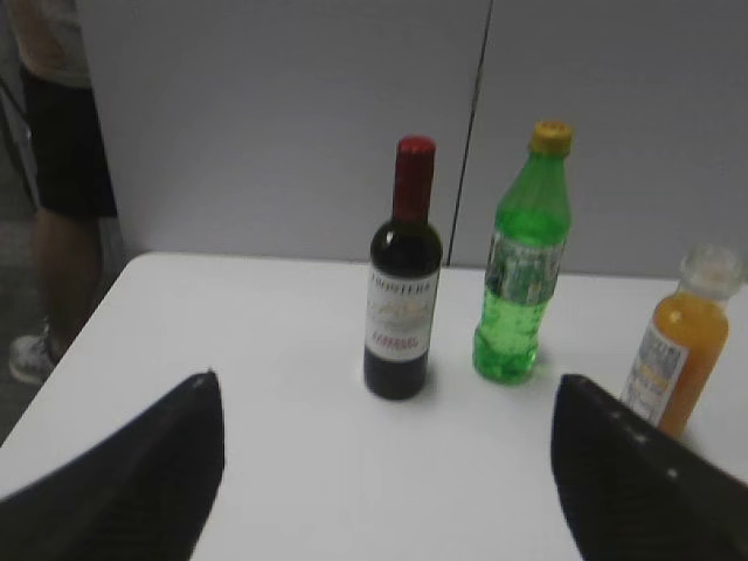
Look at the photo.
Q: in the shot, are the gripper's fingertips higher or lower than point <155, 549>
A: The gripper's fingertips are higher in the shot.
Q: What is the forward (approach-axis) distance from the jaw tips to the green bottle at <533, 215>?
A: Roughly 35.3 centimeters.
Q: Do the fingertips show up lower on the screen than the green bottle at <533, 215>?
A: Yes.
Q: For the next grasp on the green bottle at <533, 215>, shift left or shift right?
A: Looks like right.
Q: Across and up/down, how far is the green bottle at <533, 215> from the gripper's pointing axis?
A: It's 12.3 centimeters to the right and 5.4 centimeters down.
